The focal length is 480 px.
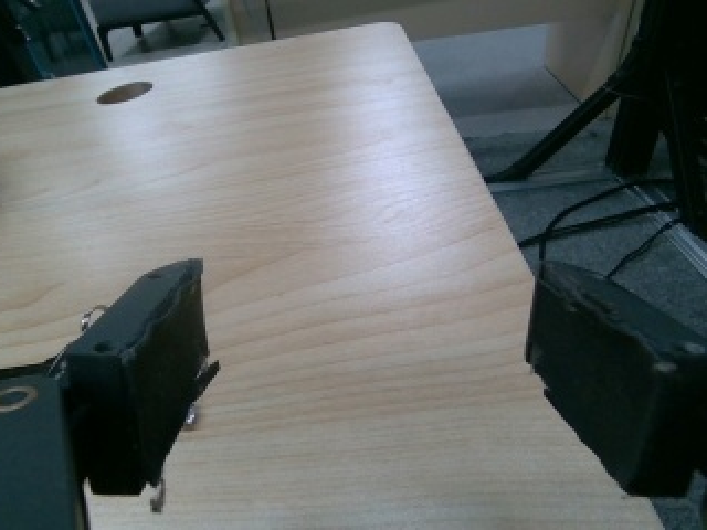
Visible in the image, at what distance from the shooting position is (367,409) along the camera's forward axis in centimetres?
14.4

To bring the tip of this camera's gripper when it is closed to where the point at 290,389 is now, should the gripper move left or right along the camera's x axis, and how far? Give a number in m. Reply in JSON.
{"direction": "left", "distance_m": 0.023}

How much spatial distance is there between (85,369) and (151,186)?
228 mm

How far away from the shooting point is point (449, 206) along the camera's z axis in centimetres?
21.9

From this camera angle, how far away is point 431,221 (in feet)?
0.696

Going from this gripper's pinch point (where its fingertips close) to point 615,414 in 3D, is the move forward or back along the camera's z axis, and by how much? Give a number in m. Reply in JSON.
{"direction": "back", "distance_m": 0.040}

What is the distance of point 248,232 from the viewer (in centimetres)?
22.2

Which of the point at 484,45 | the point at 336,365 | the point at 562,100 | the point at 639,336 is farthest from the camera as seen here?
the point at 484,45

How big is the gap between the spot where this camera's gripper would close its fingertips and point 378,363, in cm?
5.2

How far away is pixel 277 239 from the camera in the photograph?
0.706 feet

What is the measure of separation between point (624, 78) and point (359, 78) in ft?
3.634

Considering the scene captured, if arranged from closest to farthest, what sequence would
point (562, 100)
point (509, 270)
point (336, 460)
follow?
point (336, 460) < point (509, 270) < point (562, 100)

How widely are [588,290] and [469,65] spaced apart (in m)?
2.198

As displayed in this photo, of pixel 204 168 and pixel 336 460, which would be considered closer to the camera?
pixel 336 460

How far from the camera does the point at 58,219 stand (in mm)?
253

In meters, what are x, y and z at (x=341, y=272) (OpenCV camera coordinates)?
(-0.005, 0.003, 0.194)

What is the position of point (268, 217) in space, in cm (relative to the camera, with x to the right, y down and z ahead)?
(-4.1, -2.3, 23.0)

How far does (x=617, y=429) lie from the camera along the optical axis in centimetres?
7.2

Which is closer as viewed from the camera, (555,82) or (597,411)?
(597,411)

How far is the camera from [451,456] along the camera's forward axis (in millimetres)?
131

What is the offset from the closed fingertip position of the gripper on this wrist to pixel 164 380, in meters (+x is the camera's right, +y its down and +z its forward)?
(-0.033, 0.012, -0.037)

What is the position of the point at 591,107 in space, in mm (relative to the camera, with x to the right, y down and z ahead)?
(604, -404, 1254)

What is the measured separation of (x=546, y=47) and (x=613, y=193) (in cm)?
77.8

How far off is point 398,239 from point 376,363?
0.214 ft

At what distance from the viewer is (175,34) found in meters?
2.033

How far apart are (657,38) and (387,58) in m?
1.049
